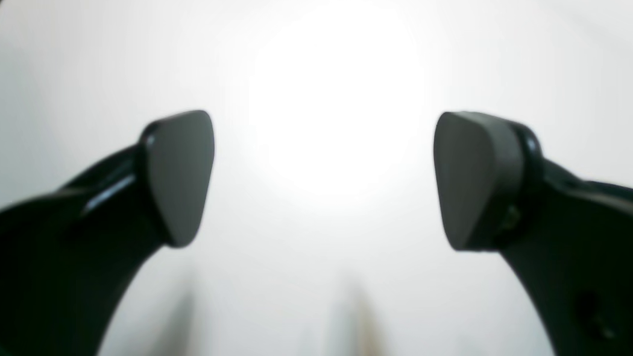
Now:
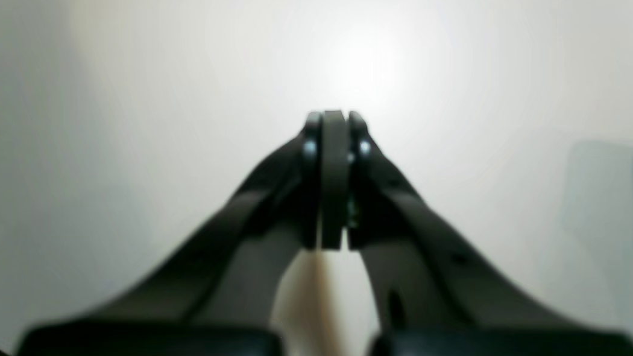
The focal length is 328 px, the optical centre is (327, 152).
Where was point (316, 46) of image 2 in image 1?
[293, 130]
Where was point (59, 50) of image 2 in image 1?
[36, 127]
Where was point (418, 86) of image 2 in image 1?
[383, 169]
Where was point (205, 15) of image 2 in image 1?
[190, 98]
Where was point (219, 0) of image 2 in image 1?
[203, 85]
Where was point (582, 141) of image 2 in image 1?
hidden
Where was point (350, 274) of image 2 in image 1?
[328, 349]
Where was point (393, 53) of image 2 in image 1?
[361, 139]
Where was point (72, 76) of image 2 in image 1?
[49, 153]
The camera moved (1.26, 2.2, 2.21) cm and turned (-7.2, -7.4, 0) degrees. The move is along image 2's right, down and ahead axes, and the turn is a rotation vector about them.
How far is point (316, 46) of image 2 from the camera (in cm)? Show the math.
Same point in image 1: (293, 130)
Lens distortion: small
With the camera's turn undone = (293, 130) rotated by (7.2, 7.4, 0) degrees = (335, 88)
Shift in y = 88 - 46 = 42 px
Pixels from centre = 88 - 152 = -64 px
Depth = (focal length * move down - pixels from centre * move ahead) / shift = (328 * 2.2 - (-64) * 2.21) / 42 = (721.6 - (-141.44)) / 42 = 863.04 / 42 = 20.5 cm
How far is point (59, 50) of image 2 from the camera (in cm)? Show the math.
Same point in image 1: (36, 127)
Lens distortion: small
With the camera's turn undone = (36, 127) rotated by (7.2, 7.4, 0) degrees = (100, 89)
Shift in x = 100 - 59 = 41 px
Pixels from centre = 100 - 327 = -227 px
Depth = (focal length * move right - pixels from centre * move ahead) / shift = (328 * 1.26 - (-227) * 2.21) / 41 = (413.28 - (-501.67)) / 41 = 914.95 / 41 = 22.3 cm
